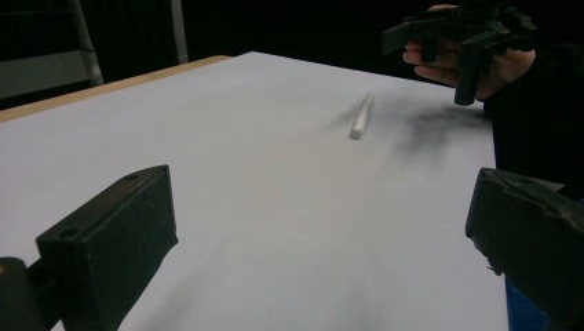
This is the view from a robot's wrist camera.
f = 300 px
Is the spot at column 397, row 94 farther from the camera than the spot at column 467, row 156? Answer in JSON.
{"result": true}
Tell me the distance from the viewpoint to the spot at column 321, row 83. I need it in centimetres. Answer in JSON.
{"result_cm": 51.9}
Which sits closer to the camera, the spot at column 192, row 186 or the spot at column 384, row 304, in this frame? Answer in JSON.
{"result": "spot at column 384, row 304"}
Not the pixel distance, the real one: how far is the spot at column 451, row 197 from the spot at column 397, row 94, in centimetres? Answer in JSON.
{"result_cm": 27.2}
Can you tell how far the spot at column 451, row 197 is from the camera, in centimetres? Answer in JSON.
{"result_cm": 26.3}
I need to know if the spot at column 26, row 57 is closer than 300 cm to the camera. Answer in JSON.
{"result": true}
